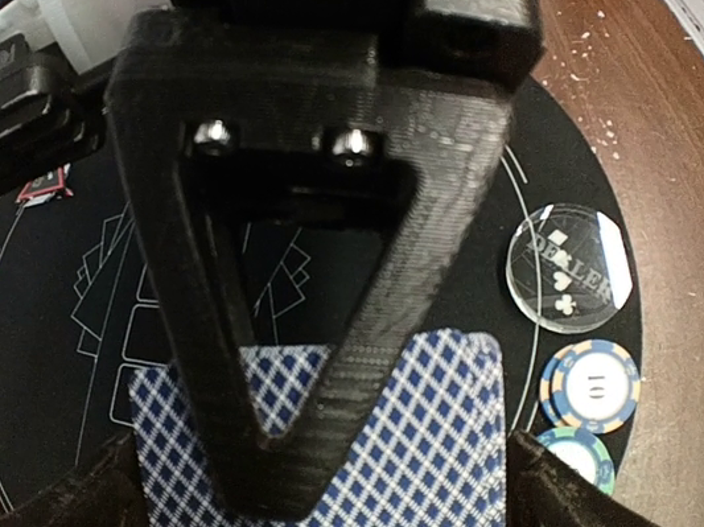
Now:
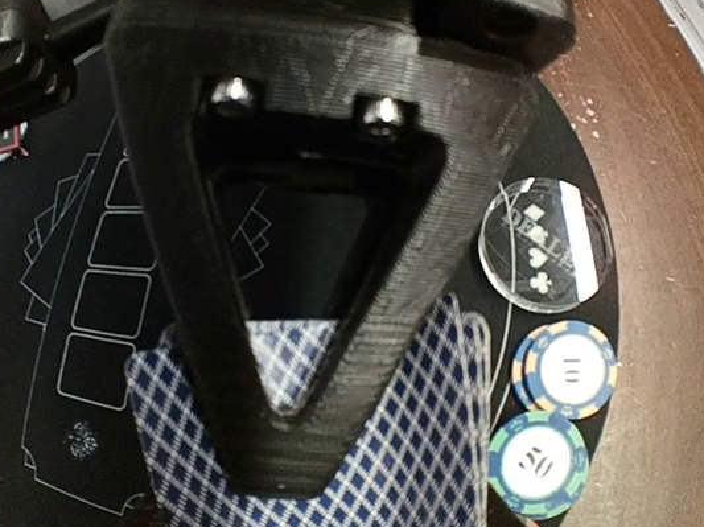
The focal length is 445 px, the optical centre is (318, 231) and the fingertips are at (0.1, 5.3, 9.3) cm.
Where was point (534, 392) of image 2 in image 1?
[560, 409]
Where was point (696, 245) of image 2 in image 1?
out of view
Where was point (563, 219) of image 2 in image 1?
[585, 243]
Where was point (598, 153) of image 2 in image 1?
[619, 174]
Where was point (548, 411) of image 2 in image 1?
[574, 426]
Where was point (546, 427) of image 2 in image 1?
[572, 441]
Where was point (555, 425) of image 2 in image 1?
[581, 440]
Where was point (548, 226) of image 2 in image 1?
[571, 250]
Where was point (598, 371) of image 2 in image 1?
[622, 387]
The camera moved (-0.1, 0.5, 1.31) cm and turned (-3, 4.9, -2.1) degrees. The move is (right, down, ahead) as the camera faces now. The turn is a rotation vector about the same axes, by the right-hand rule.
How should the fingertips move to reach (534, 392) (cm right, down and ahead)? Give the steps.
Same point in image 1: (560, 409)
Lens distortion: too large to triangulate
Depth by eye ≈ 14.9 cm
Right of the camera ≈ 8.2 cm
Down from the camera ≈ 6.2 cm
From the fingertips = (right, down, depth) − fingertips = (8.2, 6.2, 14.9) − (0.1, 5.3, 9.3) = (8.1, 0.9, 5.6) cm
Between the fingers? no
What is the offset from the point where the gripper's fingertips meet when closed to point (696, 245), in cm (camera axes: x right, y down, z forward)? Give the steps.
Same point in image 1: out of view, so can't triangulate
Depth by eye ≈ 16.3 cm
Right of the camera ≈ 18.4 cm
Down from the camera ≈ 0.7 cm
From the fingertips = (right, down, depth) − fingertips = (18.4, 0.7, 16.3) − (0.1, 5.3, 9.3) = (18.3, -4.6, 7.0) cm
Between the fingers? no
